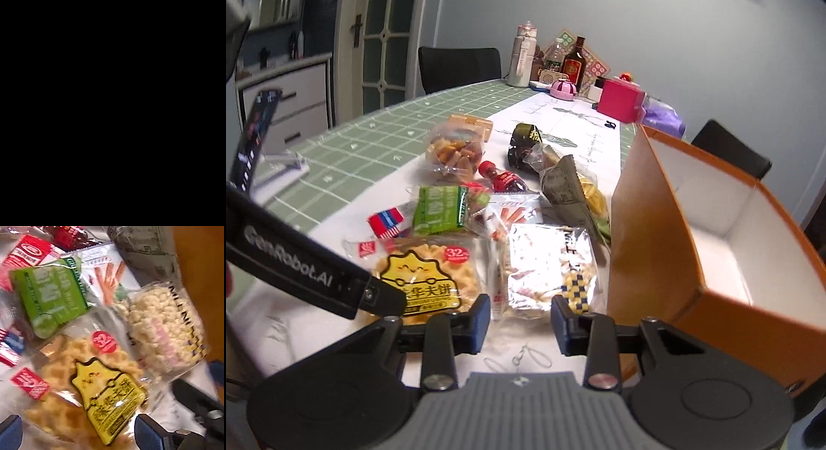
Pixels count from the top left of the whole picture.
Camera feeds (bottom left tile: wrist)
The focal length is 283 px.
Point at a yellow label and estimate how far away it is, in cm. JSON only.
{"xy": [88, 400], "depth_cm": 16.7}
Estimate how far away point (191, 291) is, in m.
0.289
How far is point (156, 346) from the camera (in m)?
0.217
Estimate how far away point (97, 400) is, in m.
0.170
